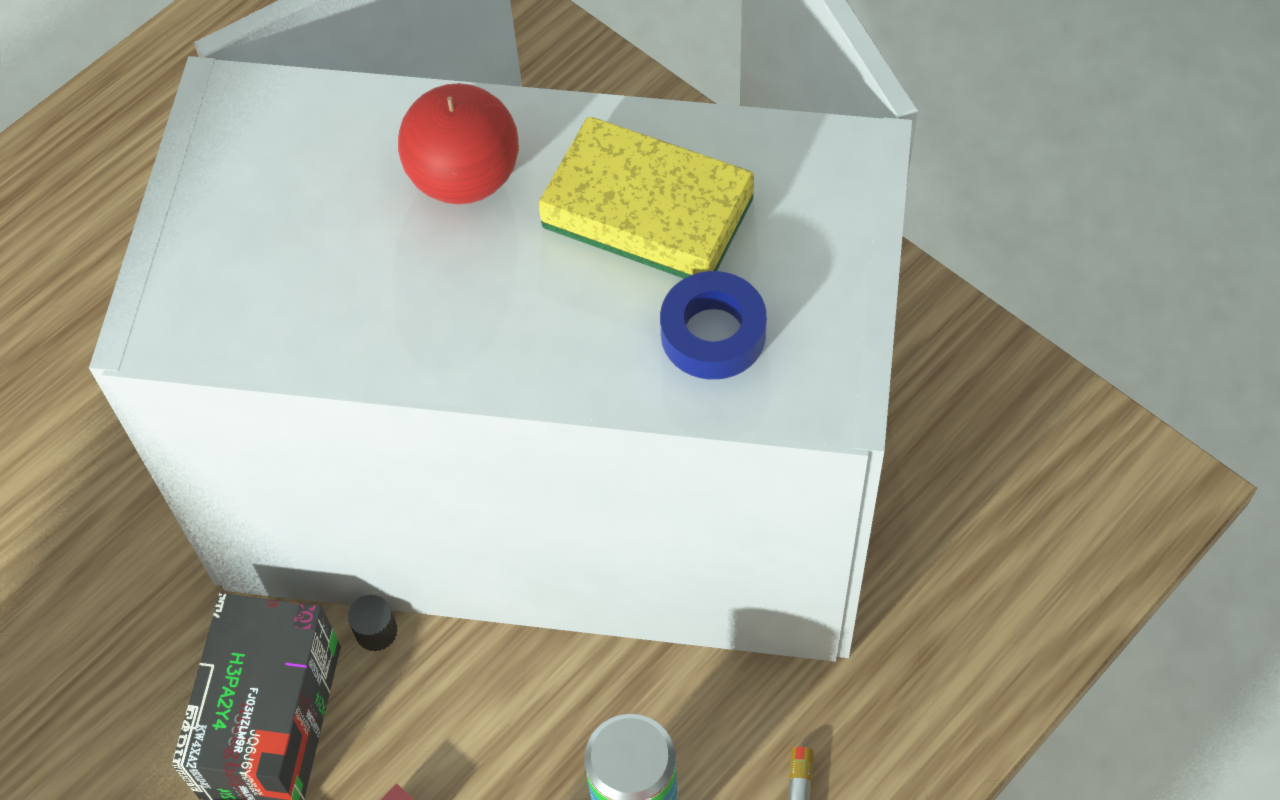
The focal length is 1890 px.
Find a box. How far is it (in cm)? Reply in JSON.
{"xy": [258, 700], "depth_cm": 118.6}
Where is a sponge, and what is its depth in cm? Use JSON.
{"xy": [646, 199], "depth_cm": 105.5}
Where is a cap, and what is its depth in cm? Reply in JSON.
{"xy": [372, 622], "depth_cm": 125.6}
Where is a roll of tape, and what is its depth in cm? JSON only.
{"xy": [709, 297], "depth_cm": 103.7}
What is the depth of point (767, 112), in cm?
111.2
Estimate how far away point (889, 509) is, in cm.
131.5
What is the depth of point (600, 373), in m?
1.03
